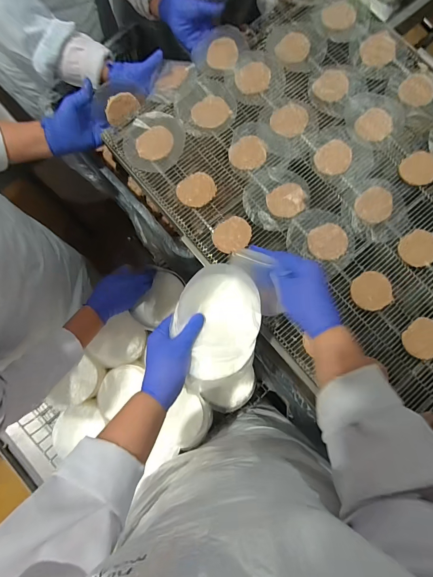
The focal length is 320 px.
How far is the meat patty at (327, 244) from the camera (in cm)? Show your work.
Edges: (307, 241), (348, 241)
True span ≈ 7.6 cm
Apparent span = 348 − 307 = 41 px
Distance from the camera = focal length × true span ÷ apparent span = 320 × 7.6 ÷ 41 = 59.3 cm
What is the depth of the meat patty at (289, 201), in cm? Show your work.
Edges: (265, 200), (307, 200)
True span ≈ 7.7 cm
Apparent span = 307 − 265 = 42 px
Distance from the camera = focal length × true span ÷ apparent span = 320 × 7.7 ÷ 42 = 58.7 cm
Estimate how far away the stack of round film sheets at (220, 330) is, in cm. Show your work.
Edges: (218, 263), (217, 380)
True span ≈ 16.8 cm
Apparent span = √((218 − 217)² + (380 − 263)²) = 117 px
Distance from the camera = focal length × true span ÷ apparent span = 320 × 16.8 ÷ 117 = 45.9 cm
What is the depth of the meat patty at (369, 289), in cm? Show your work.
Edges: (350, 291), (392, 291)
True span ≈ 7.6 cm
Apparent span = 392 − 350 = 42 px
Distance from the camera = focal length × true span ÷ apparent span = 320 × 7.6 ÷ 42 = 57.9 cm
